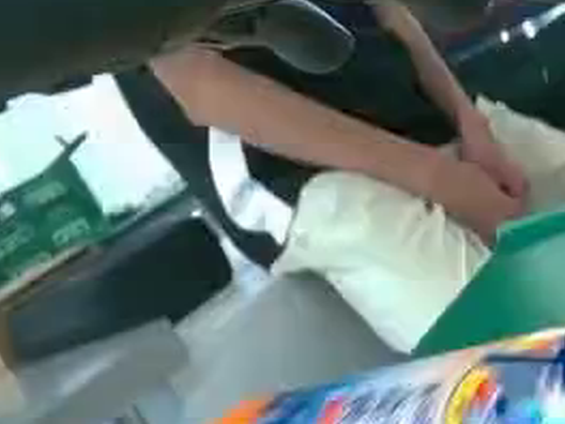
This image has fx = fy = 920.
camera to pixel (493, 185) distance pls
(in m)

0.995 m

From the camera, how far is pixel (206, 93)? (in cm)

102.4 cm

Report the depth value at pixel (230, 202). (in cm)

109.6 cm

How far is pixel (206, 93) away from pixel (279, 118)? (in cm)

8.2 cm

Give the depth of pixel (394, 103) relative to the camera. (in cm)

111.1 cm

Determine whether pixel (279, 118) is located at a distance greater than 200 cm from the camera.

no

